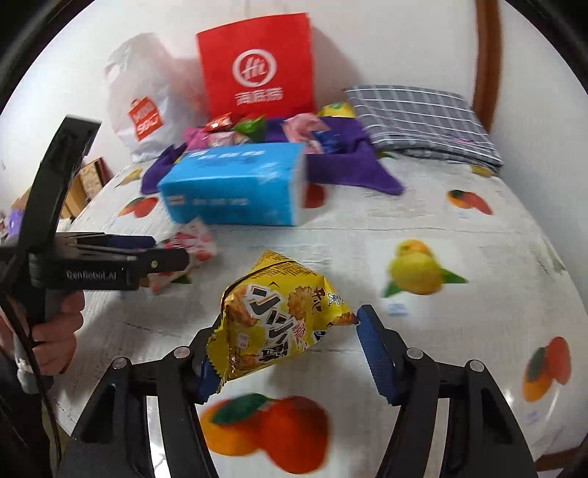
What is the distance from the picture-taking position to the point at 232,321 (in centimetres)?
9.5

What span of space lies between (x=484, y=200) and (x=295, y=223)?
284 mm

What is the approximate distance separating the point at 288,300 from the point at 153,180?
0.333 meters

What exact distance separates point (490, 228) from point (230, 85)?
0.519 m

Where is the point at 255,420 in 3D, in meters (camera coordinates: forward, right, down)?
(0.108, -0.026, 0.104)

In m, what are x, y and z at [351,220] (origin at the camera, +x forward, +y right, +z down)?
(0.228, 0.054, -0.031)

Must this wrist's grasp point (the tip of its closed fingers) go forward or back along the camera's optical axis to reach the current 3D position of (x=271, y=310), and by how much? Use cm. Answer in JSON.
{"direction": "back", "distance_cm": 2.8}

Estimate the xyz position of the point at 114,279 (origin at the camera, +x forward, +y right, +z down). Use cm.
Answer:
(10.3, -11.3, 1.8)

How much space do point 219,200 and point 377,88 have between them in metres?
0.458

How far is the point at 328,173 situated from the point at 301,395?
24.3cm

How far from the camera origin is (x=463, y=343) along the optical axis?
126 millimetres

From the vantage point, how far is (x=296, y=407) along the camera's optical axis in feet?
0.373

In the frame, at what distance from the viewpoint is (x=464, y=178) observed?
292 mm

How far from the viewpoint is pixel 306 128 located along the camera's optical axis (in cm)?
30.9

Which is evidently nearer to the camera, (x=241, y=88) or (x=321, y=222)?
(x=321, y=222)

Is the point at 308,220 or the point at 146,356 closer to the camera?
the point at 146,356

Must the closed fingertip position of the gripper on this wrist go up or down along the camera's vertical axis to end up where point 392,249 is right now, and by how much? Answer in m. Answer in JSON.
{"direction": "up", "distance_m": 0.037}

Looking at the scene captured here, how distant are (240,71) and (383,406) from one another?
1.766 feet

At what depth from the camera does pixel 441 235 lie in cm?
20.4

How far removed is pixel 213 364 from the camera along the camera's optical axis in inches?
2.96

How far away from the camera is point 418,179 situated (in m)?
0.285

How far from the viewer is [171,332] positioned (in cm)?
14.9

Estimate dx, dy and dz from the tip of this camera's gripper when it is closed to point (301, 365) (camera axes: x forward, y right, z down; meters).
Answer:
(0.004, 0.001, 0.038)

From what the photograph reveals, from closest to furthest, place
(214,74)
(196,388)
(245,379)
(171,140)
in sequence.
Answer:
(196,388)
(245,379)
(214,74)
(171,140)

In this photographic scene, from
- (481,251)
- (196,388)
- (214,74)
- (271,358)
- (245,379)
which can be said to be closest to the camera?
(196,388)

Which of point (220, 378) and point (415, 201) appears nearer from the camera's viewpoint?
point (220, 378)

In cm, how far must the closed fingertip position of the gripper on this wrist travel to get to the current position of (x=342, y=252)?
8.6
